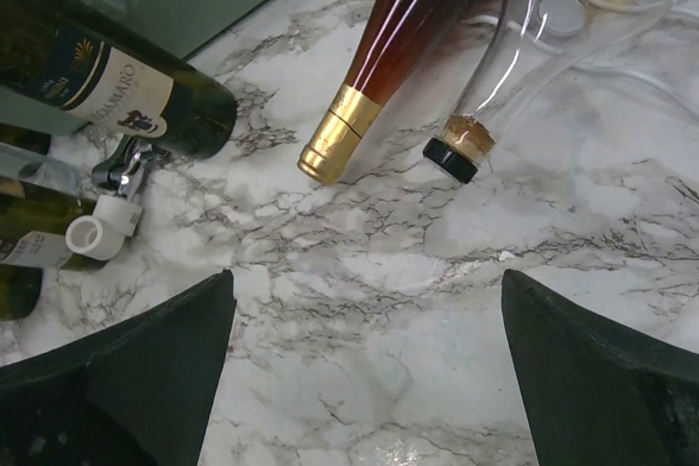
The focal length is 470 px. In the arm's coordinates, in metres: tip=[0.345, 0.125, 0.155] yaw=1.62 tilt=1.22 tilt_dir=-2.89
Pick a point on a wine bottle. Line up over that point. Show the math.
Wine bottle: pixel (38, 214)
Where the gripper would land: (494, 320)
Error right in the picture ≈ -0.370 m
Error up in the picture ≈ 0.105 m
Picture right, in the arm's axes = (cos(yaw), sin(yaw)) = (cos(1.62), sin(1.62)) = (-0.049, 0.999)
Picture up, in the arm's axes = (-sin(yaw), cos(yaw)) = (-0.999, -0.049)
Move = error right · picture right + error up · picture up = -0.370 · (-0.049, 0.999) + 0.105 · (-0.999, -0.049) = (-0.087, -0.375) m
Goal = tip + move = (0.345, 0.125) + (-0.087, -0.375) = (0.258, -0.250) m
Distance to move = √((-0.087)² + (-0.375)²) = 0.385 m
Lined up to begin with (within 0.02 m)? 0.385 ≥ 0.02, so no
